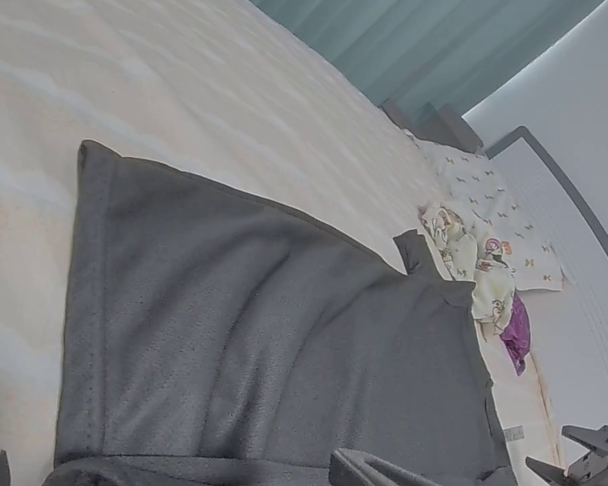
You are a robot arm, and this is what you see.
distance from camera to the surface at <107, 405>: 0.10 metres
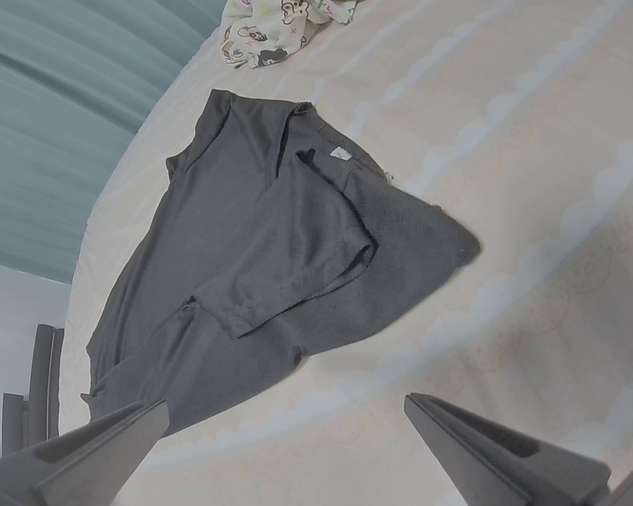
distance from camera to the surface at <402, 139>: 0.17 metres
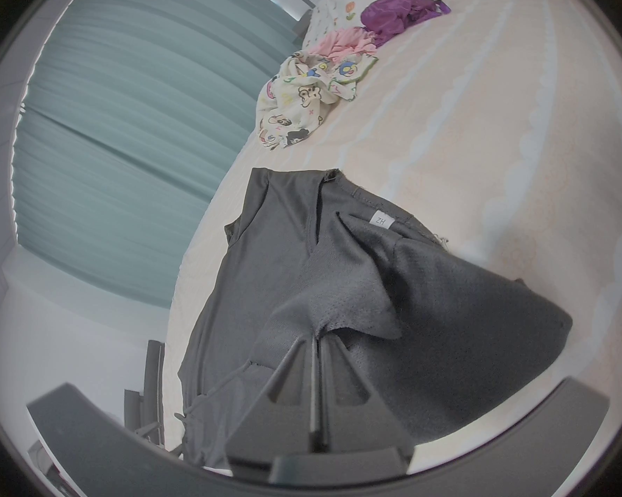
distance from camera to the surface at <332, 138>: 0.21 metres
